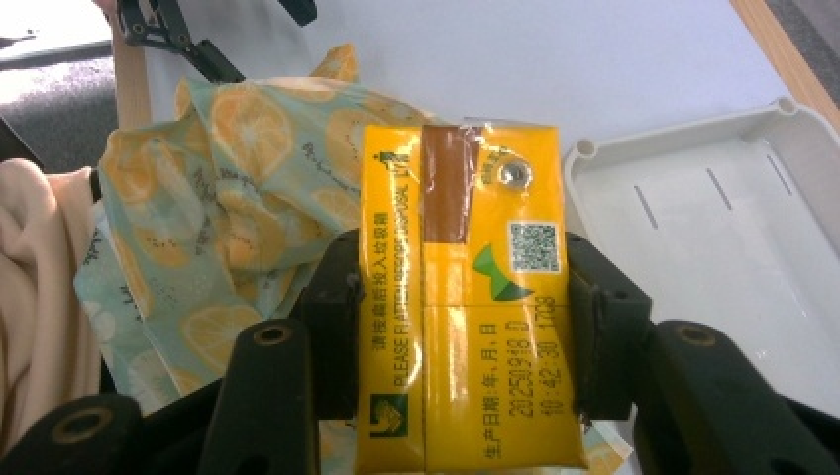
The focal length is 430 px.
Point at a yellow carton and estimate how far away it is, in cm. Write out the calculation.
Pixel: (462, 192)
Endpoints: (365, 299), (567, 299)
Apparent size = 567 - 365 = 202 px
Physical size ≈ 3.9 cm
Distance = focal length × physical size / apparent size = 430 × 3.9 / 202 = 8.3 cm
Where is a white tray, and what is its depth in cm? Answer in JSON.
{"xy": [704, 198], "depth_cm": 31.6}
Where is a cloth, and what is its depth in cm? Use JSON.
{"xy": [48, 341], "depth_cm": 29.5}
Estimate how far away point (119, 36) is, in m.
0.34
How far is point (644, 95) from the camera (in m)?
0.35
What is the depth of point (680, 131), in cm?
29.9
